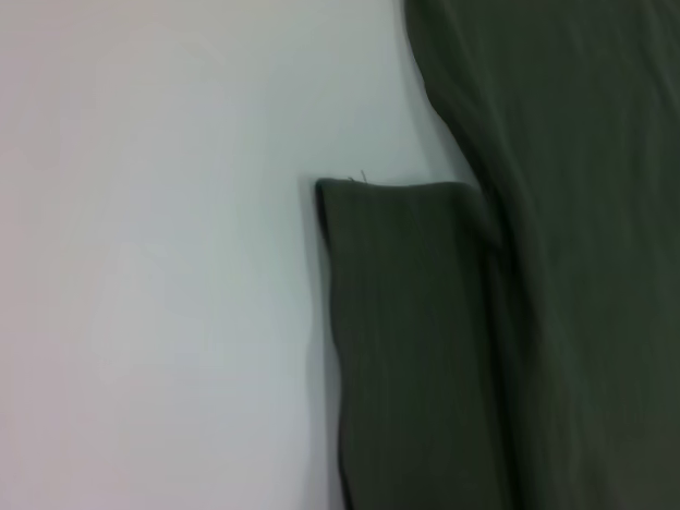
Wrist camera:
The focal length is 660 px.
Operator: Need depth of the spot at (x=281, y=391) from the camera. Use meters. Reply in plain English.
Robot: The spot at (x=281, y=391) appears at a camera distance of 0.197 m.
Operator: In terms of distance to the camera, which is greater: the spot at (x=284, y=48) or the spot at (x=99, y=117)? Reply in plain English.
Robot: Measured from the camera, the farther of the spot at (x=284, y=48) and the spot at (x=99, y=117) is the spot at (x=284, y=48).
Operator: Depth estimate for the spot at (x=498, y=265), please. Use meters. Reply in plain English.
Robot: The picture puts the spot at (x=498, y=265) at a depth of 0.267 m.
